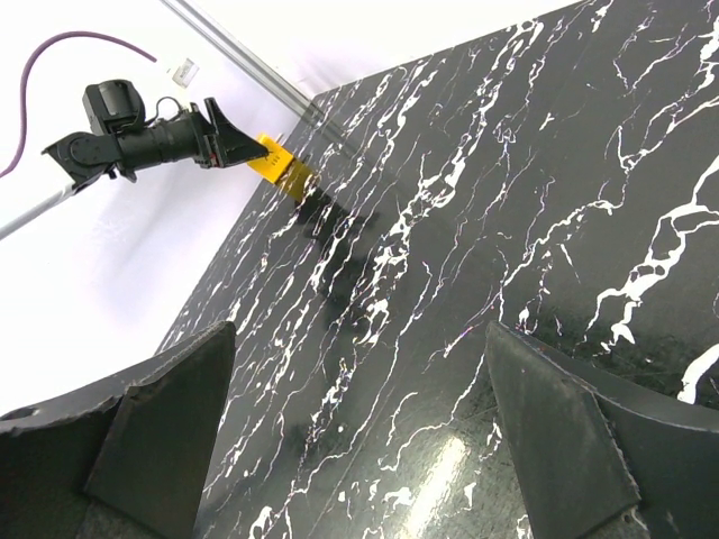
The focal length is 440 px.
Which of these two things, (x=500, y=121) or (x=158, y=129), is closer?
(x=500, y=121)

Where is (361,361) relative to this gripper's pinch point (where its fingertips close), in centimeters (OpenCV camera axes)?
(0.0, 5.1, 20.8)

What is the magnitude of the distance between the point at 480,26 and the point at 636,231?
33.9cm

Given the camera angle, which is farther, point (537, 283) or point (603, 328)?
point (537, 283)

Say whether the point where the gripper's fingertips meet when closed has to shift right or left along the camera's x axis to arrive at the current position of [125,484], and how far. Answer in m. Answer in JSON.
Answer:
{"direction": "left", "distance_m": 0.043}

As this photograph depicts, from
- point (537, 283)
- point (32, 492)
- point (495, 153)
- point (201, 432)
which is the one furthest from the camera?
point (495, 153)

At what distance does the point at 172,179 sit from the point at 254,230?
0.706 feet

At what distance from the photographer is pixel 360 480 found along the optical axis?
0.295 m

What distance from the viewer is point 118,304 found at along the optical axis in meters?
0.793

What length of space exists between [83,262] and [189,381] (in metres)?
0.779

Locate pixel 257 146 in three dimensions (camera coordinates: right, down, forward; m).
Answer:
(-0.168, -0.202, 0.693)

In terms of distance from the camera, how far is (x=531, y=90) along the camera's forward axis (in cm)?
36.8

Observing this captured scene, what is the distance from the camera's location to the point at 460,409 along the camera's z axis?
10.46 inches

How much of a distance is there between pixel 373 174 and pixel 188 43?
510 millimetres

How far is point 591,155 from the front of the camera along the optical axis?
0.287 meters

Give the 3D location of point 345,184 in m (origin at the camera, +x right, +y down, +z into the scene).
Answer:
(-0.023, -0.111, 0.548)

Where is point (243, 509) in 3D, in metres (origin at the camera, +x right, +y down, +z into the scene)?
(-0.103, 0.201, 0.373)

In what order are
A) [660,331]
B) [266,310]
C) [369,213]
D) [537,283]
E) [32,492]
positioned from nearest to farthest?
[32,492]
[660,331]
[537,283]
[369,213]
[266,310]

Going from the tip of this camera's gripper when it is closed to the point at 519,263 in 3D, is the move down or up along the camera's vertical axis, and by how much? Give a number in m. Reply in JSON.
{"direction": "up", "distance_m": 0.027}

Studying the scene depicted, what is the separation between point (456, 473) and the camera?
246 millimetres

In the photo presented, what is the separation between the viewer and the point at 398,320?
34.7cm

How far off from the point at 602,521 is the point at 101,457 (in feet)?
0.292

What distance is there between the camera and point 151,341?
0.834 m

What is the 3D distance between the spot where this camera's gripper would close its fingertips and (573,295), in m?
0.155

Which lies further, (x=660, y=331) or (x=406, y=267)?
(x=406, y=267)

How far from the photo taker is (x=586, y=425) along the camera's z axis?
8.2cm

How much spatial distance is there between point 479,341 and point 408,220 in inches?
6.28
